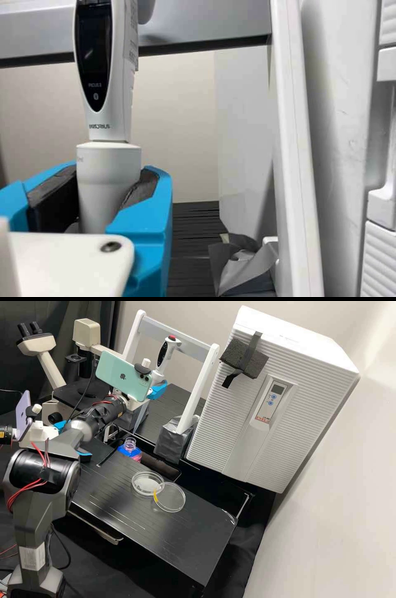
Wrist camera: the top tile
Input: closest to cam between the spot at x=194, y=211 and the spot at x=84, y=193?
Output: spot at x=84, y=193
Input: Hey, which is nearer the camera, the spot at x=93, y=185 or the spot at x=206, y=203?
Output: spot at x=93, y=185
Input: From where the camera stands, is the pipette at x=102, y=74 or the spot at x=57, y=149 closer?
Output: pipette at x=102, y=74
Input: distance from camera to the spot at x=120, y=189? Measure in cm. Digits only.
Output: 11.0
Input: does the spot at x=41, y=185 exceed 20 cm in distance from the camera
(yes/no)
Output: No
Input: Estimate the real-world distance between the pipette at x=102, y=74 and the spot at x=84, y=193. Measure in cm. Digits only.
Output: 4.8
